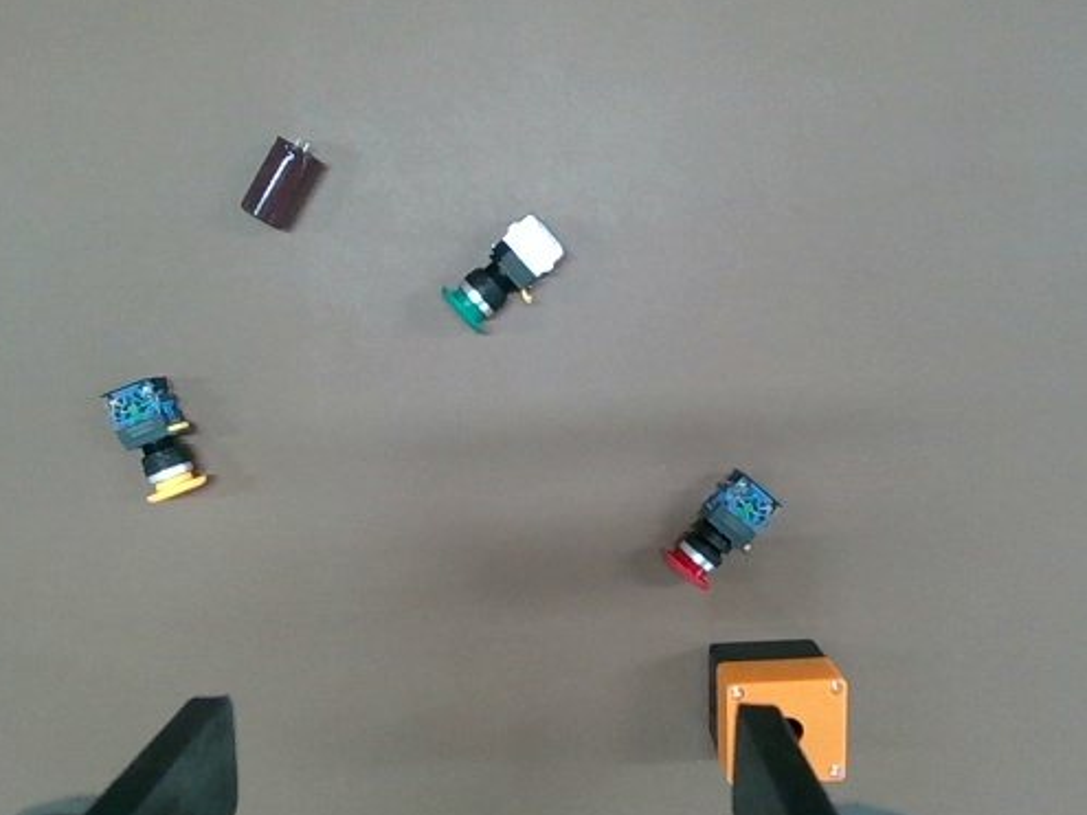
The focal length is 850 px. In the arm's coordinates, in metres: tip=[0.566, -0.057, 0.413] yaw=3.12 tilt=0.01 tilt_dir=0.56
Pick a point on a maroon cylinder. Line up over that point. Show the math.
Maroon cylinder: pixel (286, 179)
Where the gripper would land: (529, 427)
Gap right in the image ~ -0.148 m
Gap up in the image ~ 0.162 m
Image right, in the arm's axes = (cos(yaw), sin(yaw)) = (cos(3.12), sin(3.12)) = (-1.000, 0.022)
Image up, in the arm's axes = (-sin(yaw), cos(yaw)) = (-0.022, -1.000)
Move = gap right * image right + gap up * image up = -0.148 * (-1.000, 0.022) + 0.162 * (-0.022, -1.000) = (0.144, -0.165) m
Target = tip + move = (0.566, -0.057) + (0.144, -0.165) = (0.710, -0.222) m
Distance to move = sqrt(0.144**2 + (-0.165)**2) = 0.219 m
Lined up before moving (within 0.02 m)? 0.219 >= 0.02, so no
